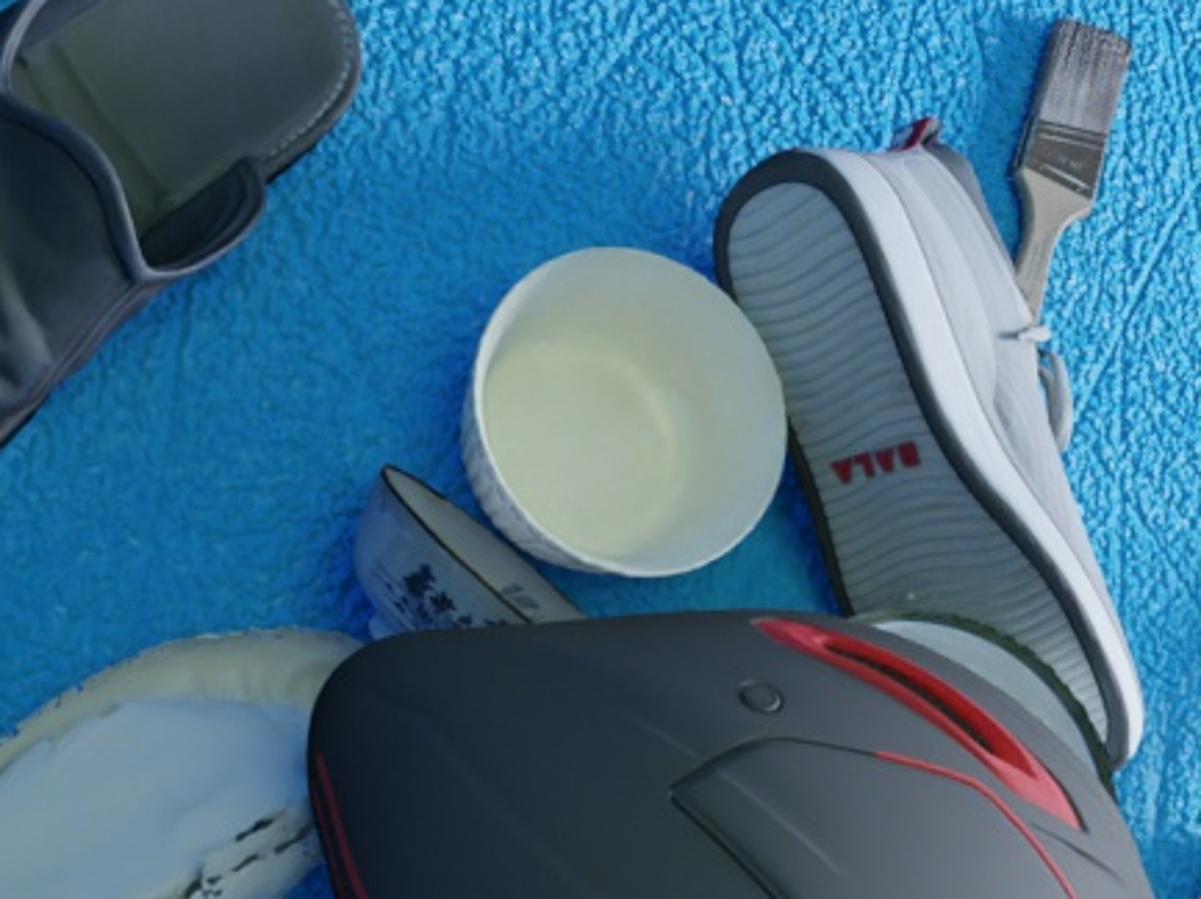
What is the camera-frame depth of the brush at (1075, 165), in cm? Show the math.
Opposite edges: (1106, 29), (1034, 318)
Real size parallel to the image plane ≈ 12.0 cm
Size in pixels = √((1106 - 1034)² + (318 - 29)²) = 298 px
Focal length ≈ 2550 px
Depth = focal length · real size / size in pixels = 2550 · 12.0 / 298 = 102.7 cm
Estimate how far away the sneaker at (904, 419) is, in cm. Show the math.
Opposite edges: (870, 150), (1106, 774)
Real size parallel to the image plane ≈ 25.2 cm
Size in pixels = √((1106 - 870)² + (774 - 150)²) = 667 px
Depth = focal length · real size / size in pixels = 2550 · 25.2 / 667 = 96.3 cm
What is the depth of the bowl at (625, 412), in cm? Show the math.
Opposite edges: (627, 248), (627, 578)
Real size parallel to the image plane ≈ 11.7 cm
Size in pixels = 578 - 248 = 330 px
Depth = focal length · real size / size in pixels = 2550 · 11.7 / 330 = 90.4 cm
